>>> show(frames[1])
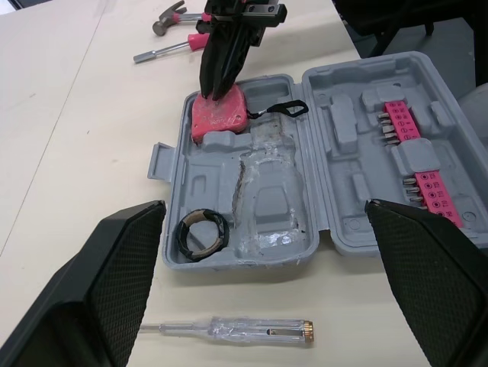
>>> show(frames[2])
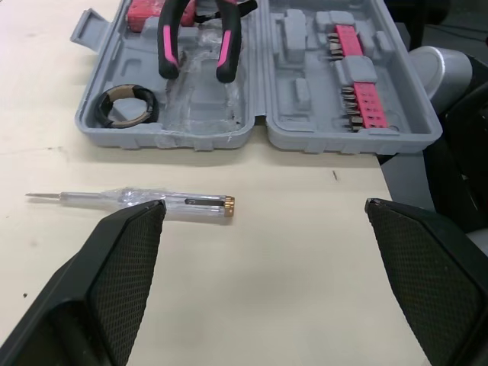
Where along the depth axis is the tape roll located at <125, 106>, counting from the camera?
21.5 centimetres
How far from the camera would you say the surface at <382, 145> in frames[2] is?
20.0 centimetres
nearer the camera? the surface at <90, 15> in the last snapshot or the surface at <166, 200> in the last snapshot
The surface at <166, 200> in the last snapshot
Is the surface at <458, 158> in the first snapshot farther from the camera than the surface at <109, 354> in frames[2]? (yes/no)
Yes
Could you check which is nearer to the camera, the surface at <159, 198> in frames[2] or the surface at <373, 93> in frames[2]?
The surface at <159, 198> in frames[2]
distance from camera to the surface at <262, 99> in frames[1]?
32.2 centimetres
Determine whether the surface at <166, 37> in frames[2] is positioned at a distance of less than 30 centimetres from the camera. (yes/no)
Yes
